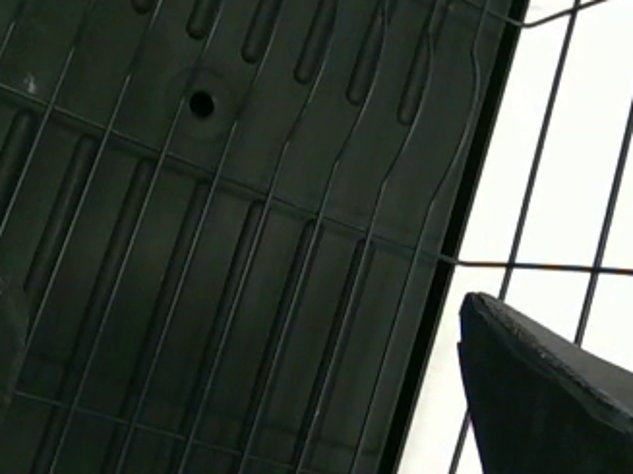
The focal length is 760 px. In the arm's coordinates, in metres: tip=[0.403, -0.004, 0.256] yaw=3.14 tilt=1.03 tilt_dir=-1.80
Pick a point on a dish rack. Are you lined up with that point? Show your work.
Dish rack: pixel (159, 45)
Where the gripper would land if it went straight down: (100, 298)
Error right in the picture ≈ 0.024 m
Error up in the picture ≈ 0.122 m
Picture right, in the arm's axes = (cos(yaw), sin(yaw)) = (cos(3.14), sin(3.14)) = (-1.000, 0.002)
Picture up, in the arm's axes = (-sin(yaw), cos(yaw)) = (-0.002, -1.000)
Move = error right * picture right + error up * picture up = 0.024 * (-1.000, 0.002) + 0.122 * (-0.002, -1.000) = (-0.024, -0.122) m
New position = tip + move = (0.403, -0.004) + (-0.024, -0.122) = (0.379, -0.126) m
Distance to move = sqrt((-0.024)^2 + (-0.122)^2) = 0.124 m
Lined up (within 0.02 m)? 0.124 >= 0.02, so no
